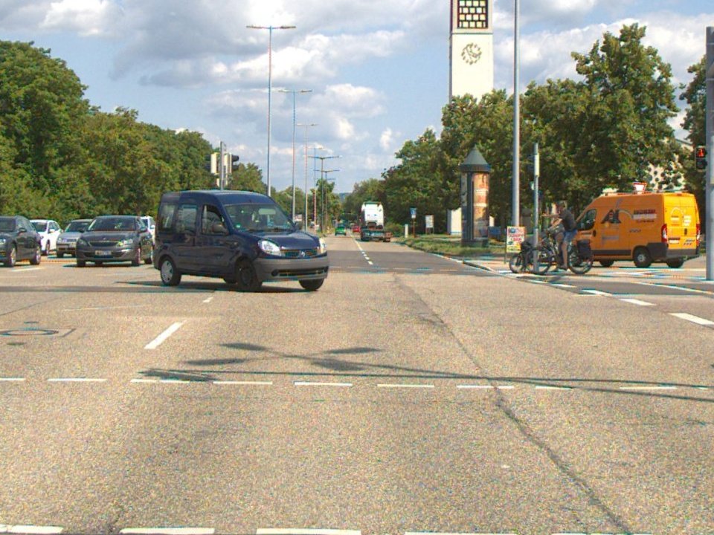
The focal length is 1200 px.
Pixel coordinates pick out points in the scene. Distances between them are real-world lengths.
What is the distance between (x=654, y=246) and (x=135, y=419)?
3444 cm

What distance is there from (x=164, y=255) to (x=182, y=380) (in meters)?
13.0

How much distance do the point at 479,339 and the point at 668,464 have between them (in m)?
6.41

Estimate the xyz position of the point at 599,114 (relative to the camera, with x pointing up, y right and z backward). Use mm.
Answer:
(6430, 10698, -52765)

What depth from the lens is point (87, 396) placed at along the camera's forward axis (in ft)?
30.7

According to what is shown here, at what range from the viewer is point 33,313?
54.4 feet

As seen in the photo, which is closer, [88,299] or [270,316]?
[270,316]

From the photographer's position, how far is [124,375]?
415 inches

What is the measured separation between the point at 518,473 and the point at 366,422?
1785 mm

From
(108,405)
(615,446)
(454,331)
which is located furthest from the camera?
(454,331)

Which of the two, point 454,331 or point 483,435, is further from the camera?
point 454,331

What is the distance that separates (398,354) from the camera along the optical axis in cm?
1253

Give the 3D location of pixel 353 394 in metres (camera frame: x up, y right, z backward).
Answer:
(-0.98, -0.03, -9.79)

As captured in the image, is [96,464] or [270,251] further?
[270,251]

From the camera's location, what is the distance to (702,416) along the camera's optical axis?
896 centimetres

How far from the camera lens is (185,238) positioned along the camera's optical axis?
73.5 ft

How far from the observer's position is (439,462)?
732cm

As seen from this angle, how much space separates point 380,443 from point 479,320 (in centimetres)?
823

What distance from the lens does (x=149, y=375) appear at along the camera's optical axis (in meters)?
10.7

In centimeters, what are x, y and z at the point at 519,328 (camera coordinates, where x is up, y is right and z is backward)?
(-72, 200, -1493)

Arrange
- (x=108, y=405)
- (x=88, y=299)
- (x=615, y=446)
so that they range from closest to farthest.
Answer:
1. (x=615, y=446)
2. (x=108, y=405)
3. (x=88, y=299)

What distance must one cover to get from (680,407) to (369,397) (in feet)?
7.87

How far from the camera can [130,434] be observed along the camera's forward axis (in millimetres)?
8059
